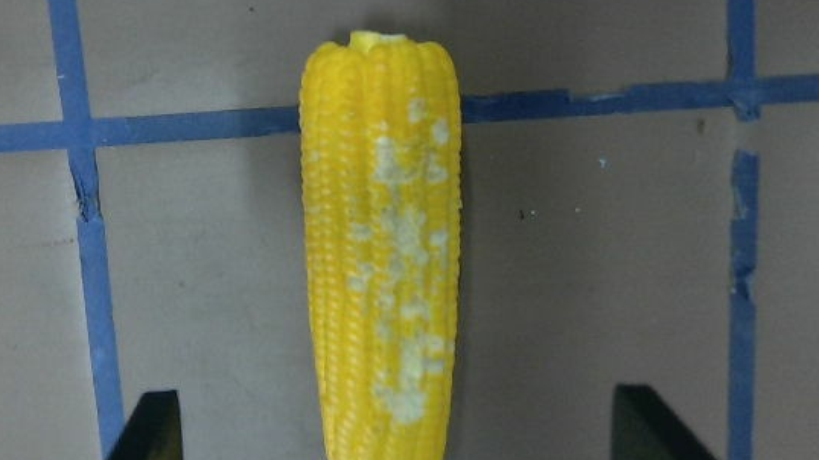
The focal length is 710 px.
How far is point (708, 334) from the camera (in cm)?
26.3
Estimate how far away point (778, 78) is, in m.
0.249
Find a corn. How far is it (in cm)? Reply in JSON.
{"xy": [381, 99], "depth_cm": 20.4}
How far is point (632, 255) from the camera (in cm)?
25.8
